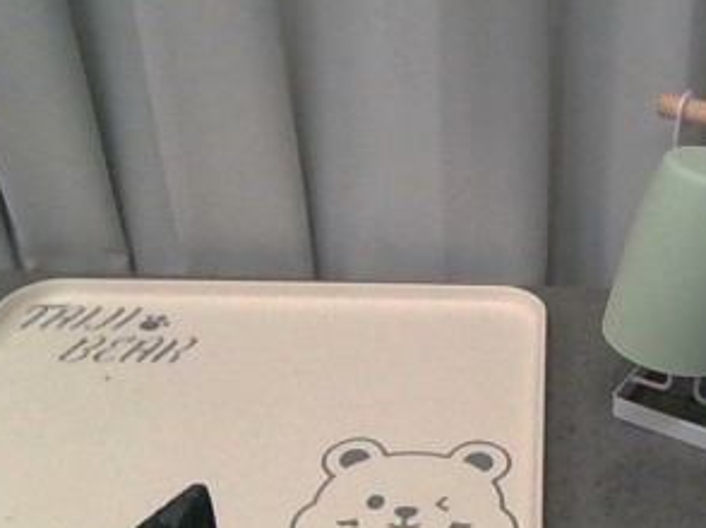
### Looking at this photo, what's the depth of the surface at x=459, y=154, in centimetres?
It's roughly 66.3 centimetres from the lens.

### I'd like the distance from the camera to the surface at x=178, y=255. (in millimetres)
Around 757 millimetres.

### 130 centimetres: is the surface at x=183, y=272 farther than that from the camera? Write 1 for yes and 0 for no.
0

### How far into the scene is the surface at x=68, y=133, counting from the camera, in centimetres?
Roughly 71.2 centimetres.

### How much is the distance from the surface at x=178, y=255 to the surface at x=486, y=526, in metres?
Close to 0.366 metres.

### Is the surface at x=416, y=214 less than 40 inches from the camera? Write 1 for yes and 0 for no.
1

